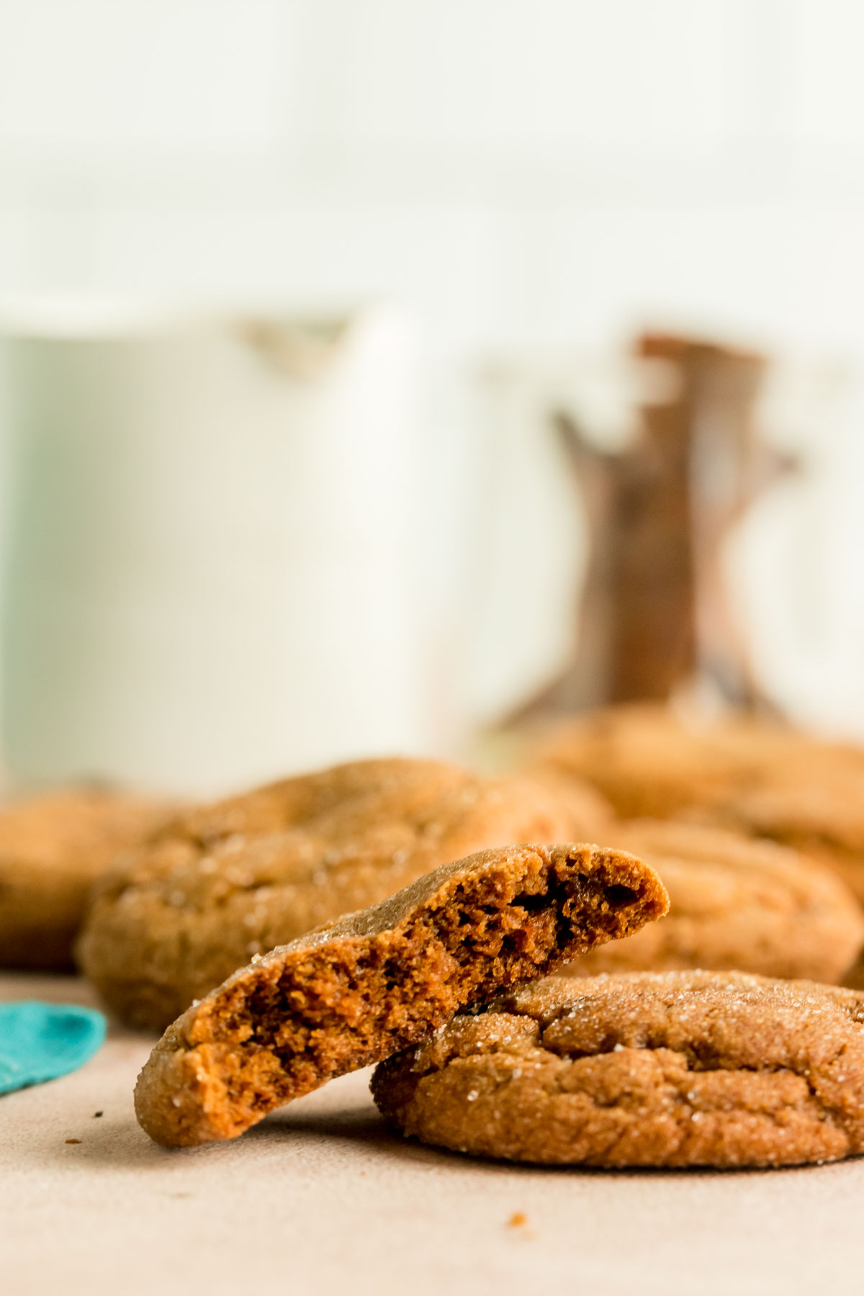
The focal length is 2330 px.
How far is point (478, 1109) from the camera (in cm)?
29.0
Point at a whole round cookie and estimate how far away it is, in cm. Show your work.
Location: (291, 873)
Opposite edges: (78, 954), (528, 783)
Span in the image = sqrt((528 - 78)^2 + (954 - 783)^2) = 481 px
Physical span ≈ 7.4 cm
Distance = focal length * physical span / span in the image = 2330 * 7.4 / 481 = 35.8 cm
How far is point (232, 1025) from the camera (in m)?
0.29
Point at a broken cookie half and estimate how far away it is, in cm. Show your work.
Location: (384, 981)
Opposite edges: (135, 1106), (636, 861)
Span in the image = sqrt((636 - 135)^2 + (1106 - 861)^2) = 558 px
Physical span ≈ 7.0 cm
Distance = focal length * physical span / span in the image = 2330 * 7.0 / 558 = 29.2 cm
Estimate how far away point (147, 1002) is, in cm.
35.7
